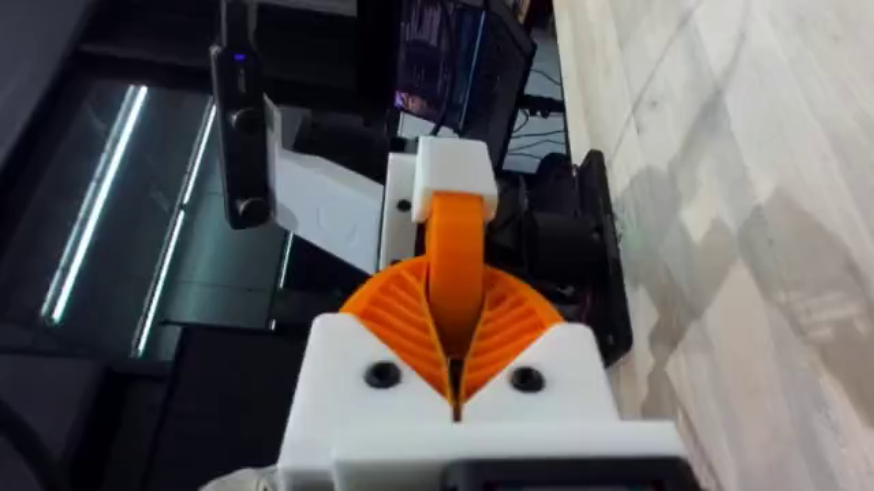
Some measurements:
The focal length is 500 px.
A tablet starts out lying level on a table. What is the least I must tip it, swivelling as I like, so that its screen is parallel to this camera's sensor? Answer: around 85°
